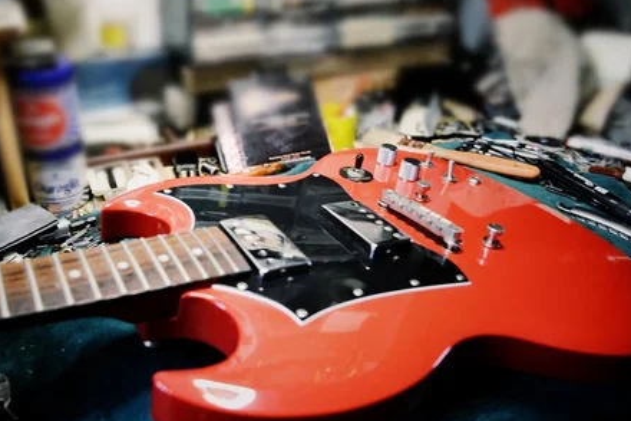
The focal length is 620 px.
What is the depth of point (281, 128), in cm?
114.4
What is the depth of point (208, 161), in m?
1.114
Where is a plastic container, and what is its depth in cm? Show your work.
Position in the image: (50, 134)
Opposite edges: (40, 66), (62, 211)
Span in the image = sqrt((62 - 40)**2 + (211 - 66)**2) = 147 px
Real span ~ 20.0 cm
Depth = focal length * real span / span in the image = 620 * 20.0 / 147 = 84.4 cm
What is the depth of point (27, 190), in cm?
90.3
